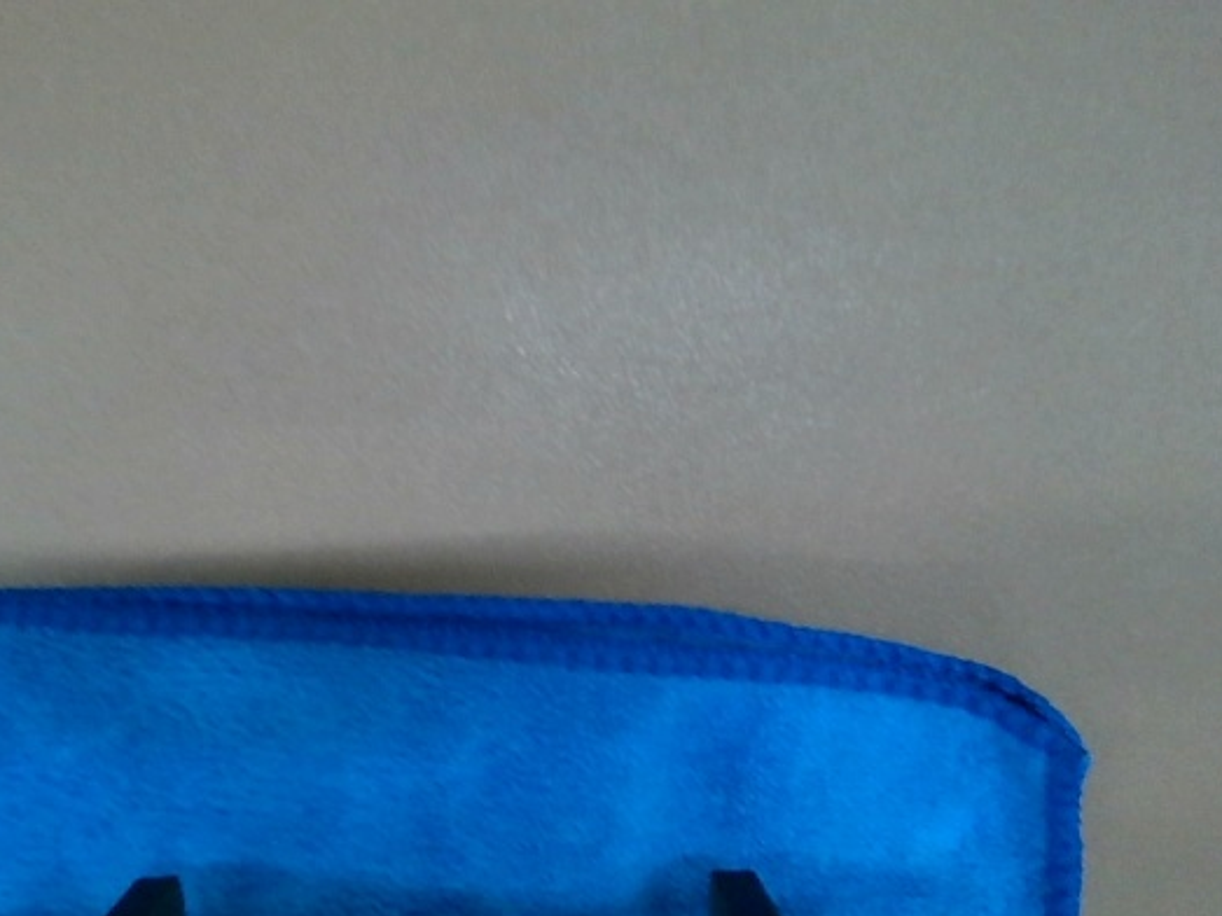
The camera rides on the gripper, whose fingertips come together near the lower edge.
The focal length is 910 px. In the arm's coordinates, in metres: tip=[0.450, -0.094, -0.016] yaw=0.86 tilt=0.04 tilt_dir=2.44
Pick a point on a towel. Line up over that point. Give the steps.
Towel: pixel (456, 797)
Spot straight below the gripper: (448, 893)
Offset right in the picture ≈ 0.002 m
Offset up in the picture ≈ 0.023 m
Picture right, in the arm's axes = (cos(yaw), sin(yaw)) = (cos(0.86), sin(0.86)) = (0.652, 0.758)
Picture up, in the arm's axes = (-sin(yaw), cos(yaw)) = (-0.758, 0.652)
Move = offset right × picture right + offset up × picture up = 0.002 × (0.652, 0.758) + 0.023 × (-0.758, 0.652) = (-0.016, 0.017) m
Goal = tip + move = (0.450, -0.094) + (-0.016, 0.017) = (0.434, -0.077) m
Length of the move = √((-0.016)² + 0.017²) = 0.023 m
Lined up to begin with (within 0.02 m)? 0.023 ≥ 0.02, so no
